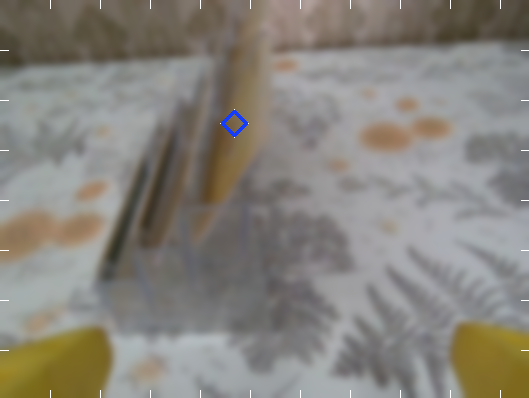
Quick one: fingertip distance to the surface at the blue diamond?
The fingertips are 9 cm from the surface at the blue diamond.
